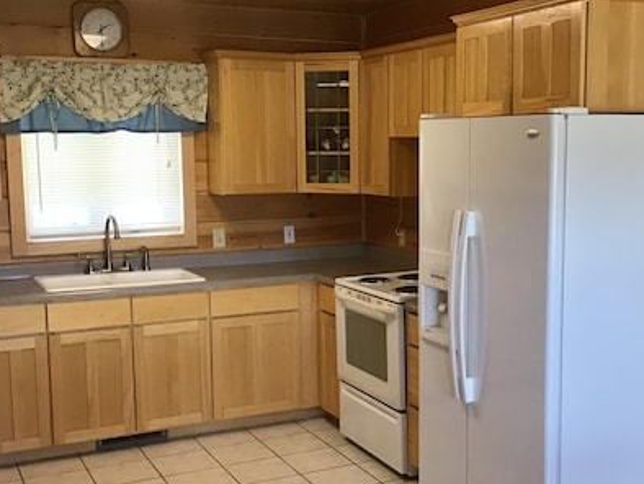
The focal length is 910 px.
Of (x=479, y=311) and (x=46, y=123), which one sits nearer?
(x=479, y=311)

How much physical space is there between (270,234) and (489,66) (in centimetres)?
244

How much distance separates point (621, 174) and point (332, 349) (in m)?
2.43

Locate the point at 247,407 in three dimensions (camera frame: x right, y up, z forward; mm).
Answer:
(-405, -910, 5035)

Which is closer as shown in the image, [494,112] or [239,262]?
[494,112]

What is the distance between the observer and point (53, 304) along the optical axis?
15.0ft

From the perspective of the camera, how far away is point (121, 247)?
5.24m

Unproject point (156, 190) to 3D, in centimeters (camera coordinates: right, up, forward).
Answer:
(-95, 29, 534)

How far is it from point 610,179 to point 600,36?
47 cm

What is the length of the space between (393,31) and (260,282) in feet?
5.47

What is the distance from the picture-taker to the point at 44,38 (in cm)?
497

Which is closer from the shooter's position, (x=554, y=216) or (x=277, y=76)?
(x=554, y=216)

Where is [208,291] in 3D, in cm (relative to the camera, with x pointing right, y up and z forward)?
(-60, -26, 488)

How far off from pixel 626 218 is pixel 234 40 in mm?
3087

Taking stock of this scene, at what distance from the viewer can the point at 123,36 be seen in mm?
5073

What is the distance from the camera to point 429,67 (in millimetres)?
4417

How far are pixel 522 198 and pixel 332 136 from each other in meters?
2.42

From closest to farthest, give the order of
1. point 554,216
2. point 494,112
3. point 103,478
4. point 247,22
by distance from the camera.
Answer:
point 554,216, point 494,112, point 103,478, point 247,22

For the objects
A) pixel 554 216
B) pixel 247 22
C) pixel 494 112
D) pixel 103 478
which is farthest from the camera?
pixel 247 22

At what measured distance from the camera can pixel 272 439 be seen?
16.2 feet

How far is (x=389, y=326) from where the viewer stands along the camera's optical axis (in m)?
4.20

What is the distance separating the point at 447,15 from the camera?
4.75 m

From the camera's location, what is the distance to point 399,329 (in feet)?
13.6
